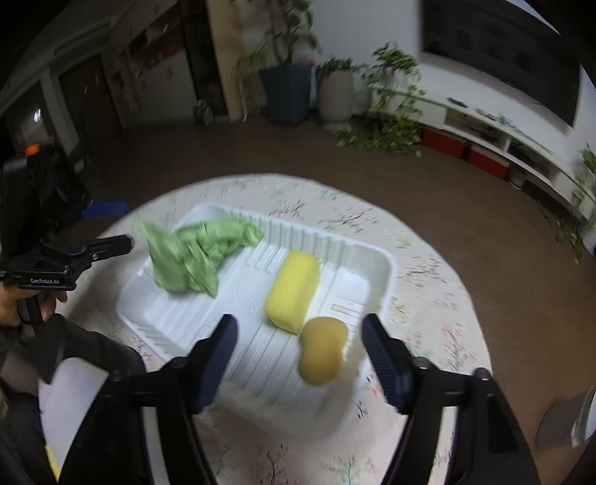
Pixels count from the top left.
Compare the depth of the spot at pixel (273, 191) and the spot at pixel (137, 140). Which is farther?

spot at pixel (137, 140)

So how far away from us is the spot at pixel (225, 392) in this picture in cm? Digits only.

16.7

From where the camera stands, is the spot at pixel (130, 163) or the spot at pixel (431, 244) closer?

spot at pixel (431, 244)

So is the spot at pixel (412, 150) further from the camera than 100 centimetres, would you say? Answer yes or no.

yes

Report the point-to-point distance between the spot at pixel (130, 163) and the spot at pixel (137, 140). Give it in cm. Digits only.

105.9

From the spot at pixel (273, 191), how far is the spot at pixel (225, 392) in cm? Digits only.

28.4

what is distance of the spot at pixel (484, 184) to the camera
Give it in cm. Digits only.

106.7

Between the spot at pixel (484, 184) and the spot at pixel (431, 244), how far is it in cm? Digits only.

81.4

